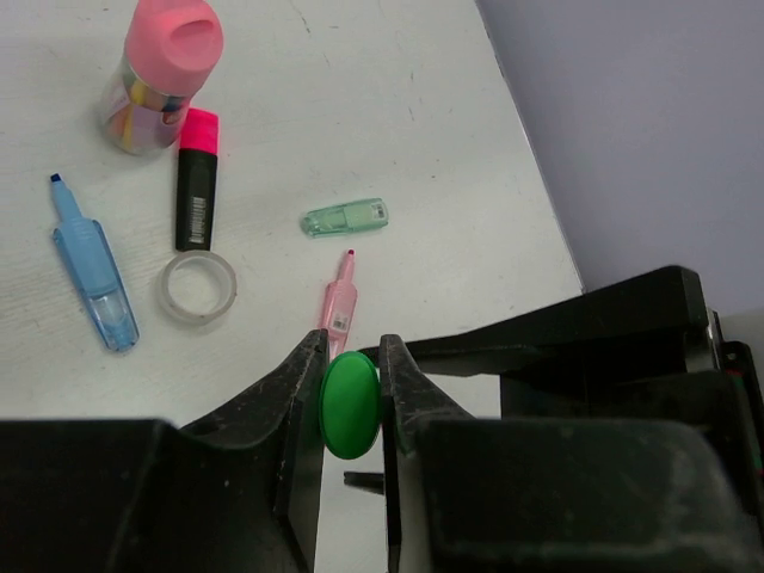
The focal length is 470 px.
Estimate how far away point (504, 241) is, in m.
0.551
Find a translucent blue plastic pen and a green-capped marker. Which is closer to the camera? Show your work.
Translucent blue plastic pen: pixel (80, 239), depth ≈ 28.6 cm
Green-capped marker: pixel (349, 408), depth ≈ 12.2 cm
Compare the depths: 12.2 < 28.6
Closer to the camera: green-capped marker
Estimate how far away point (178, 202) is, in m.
0.329
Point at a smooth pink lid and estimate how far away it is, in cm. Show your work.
Location: (173, 42)
Endpoints: (125, 48), (222, 48)
Span in pixels = 222 − 125 = 97 px
Actual span ≈ 4.7 cm
Distance = focal length × actual span / span in pixels = 470 × 4.7 / 97 = 22.8 cm
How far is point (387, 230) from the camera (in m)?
0.448
